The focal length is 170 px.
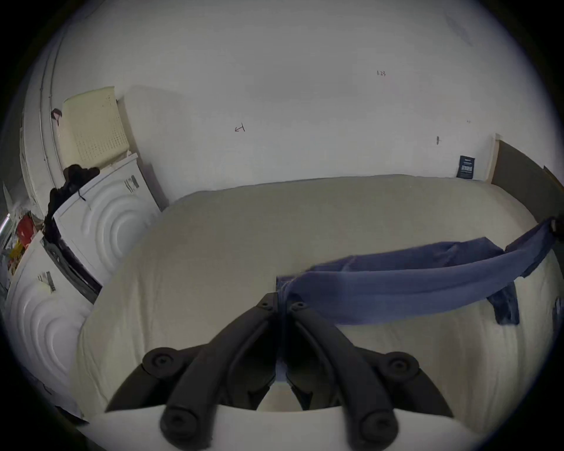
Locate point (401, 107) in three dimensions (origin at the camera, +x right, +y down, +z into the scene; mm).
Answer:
(524, -523, 482)

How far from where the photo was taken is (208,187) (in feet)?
2.782

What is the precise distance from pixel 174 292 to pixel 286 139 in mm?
691

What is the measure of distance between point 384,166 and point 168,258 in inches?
37.24

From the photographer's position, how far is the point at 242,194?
2.256ft

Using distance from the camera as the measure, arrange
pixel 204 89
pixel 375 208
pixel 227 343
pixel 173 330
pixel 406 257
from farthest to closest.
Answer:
pixel 204 89 → pixel 375 208 → pixel 406 257 → pixel 173 330 → pixel 227 343

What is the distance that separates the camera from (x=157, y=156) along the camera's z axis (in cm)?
74.4

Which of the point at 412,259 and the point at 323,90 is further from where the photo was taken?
the point at 323,90

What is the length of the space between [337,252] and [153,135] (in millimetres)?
1072

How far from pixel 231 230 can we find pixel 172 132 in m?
0.685

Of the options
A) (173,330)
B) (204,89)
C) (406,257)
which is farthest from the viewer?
(204,89)

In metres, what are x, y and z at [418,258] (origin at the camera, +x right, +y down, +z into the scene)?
(0.290, 0.068, 0.276)

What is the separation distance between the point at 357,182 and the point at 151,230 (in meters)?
0.894

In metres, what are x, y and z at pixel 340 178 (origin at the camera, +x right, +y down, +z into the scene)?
(0.245, -0.202, 0.666)

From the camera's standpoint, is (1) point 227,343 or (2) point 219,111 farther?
(2) point 219,111

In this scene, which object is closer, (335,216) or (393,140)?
(335,216)

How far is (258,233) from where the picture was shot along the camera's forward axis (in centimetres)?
45.2

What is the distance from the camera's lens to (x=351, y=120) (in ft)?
1.884

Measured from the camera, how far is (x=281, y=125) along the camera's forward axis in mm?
629

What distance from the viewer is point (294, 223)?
0.460 m

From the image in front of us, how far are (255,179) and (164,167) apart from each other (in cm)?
57.2

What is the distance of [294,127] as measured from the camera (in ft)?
2.063

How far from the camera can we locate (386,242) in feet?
1.125
